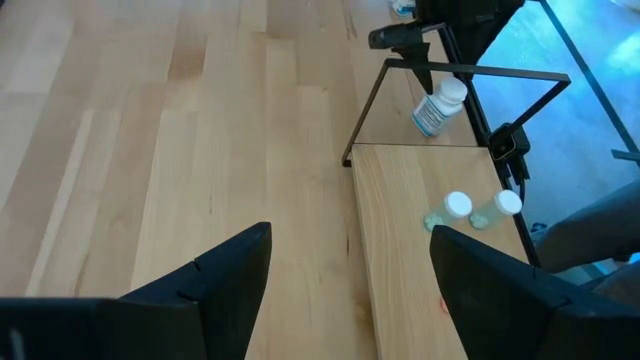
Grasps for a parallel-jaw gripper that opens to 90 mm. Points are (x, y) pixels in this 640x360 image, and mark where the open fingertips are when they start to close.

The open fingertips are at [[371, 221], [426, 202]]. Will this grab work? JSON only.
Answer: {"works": false, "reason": "finger_hits_object"}

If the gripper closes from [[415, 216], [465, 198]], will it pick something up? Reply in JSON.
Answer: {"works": true}

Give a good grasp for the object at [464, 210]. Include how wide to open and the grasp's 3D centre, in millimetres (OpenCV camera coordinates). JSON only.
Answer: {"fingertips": [[430, 196], [459, 231]], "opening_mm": 47, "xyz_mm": [132, 34, 349]}

